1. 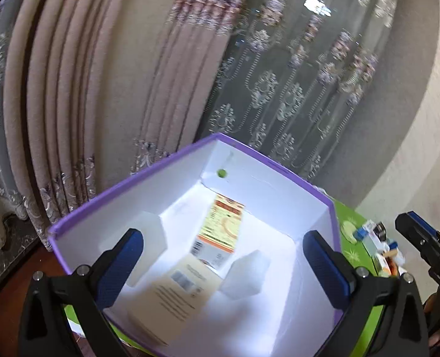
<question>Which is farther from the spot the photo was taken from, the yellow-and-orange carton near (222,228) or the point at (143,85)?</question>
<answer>the point at (143,85)</answer>
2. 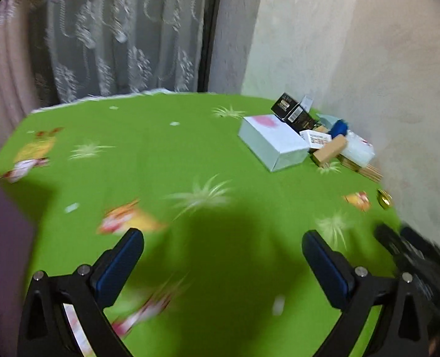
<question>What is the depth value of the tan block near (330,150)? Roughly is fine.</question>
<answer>Around 269 mm.</answer>
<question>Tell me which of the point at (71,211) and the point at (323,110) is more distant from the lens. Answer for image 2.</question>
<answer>The point at (323,110) is more distant.</answer>
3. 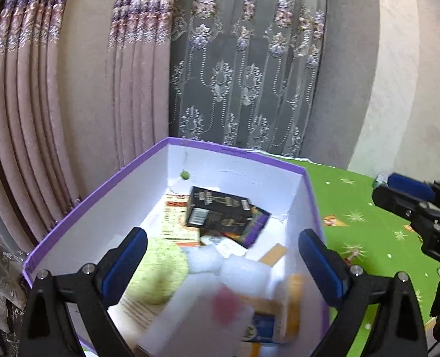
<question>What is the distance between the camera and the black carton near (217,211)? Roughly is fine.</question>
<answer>Close to 242 mm.</answer>
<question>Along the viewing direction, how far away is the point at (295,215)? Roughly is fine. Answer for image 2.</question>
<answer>Close to 200 mm.</answer>
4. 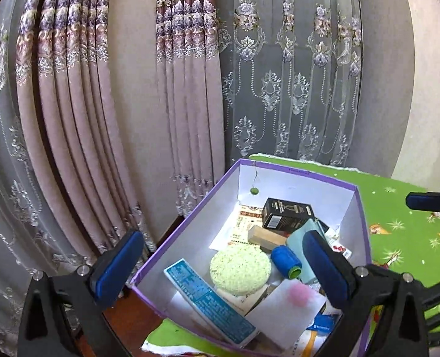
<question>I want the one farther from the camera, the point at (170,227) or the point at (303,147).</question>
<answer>The point at (170,227) lies farther out.</answer>
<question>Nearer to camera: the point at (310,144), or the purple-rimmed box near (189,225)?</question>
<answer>The purple-rimmed box near (189,225) is nearer.</answer>
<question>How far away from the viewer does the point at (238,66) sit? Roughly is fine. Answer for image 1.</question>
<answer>Depth: 862 mm.</answer>
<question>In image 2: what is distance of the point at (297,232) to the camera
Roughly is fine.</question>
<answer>Roughly 186 mm.</answer>
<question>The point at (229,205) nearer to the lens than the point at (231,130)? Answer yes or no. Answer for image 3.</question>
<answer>yes</answer>
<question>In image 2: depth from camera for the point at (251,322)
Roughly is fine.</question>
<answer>120 mm from the camera.</answer>
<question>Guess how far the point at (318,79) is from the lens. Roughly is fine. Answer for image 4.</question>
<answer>It's about 750 mm away.</answer>
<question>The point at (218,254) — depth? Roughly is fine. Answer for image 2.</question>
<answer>Depth: 160 mm.</answer>
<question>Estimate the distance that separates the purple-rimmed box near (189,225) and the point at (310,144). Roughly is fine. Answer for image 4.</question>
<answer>Somewhere around 885 mm.</answer>
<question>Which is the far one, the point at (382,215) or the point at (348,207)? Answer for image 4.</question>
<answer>The point at (382,215) is further.</answer>
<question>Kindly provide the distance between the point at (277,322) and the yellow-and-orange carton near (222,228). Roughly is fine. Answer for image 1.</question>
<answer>They're about 163 mm apart.</answer>
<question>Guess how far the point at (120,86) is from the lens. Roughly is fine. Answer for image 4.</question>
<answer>It's about 612 mm away.</answer>
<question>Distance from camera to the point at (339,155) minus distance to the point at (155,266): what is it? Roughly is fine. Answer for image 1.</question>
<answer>The point at (339,155) is farther by 588 mm.</answer>
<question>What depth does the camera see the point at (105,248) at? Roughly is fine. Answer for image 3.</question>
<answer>202 mm.</answer>
